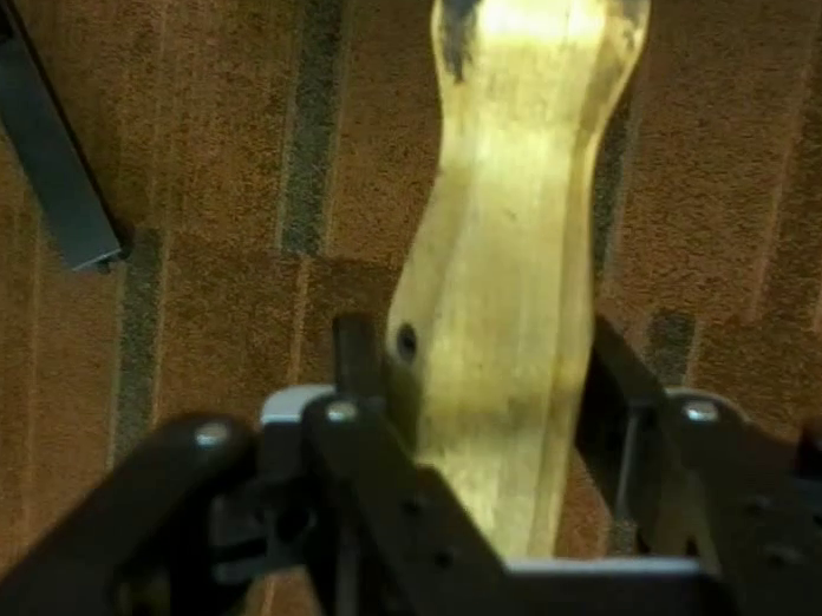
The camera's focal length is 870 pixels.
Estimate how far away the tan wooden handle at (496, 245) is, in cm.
14.3
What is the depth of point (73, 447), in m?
1.152
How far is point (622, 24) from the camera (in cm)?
13.5
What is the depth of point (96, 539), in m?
0.097
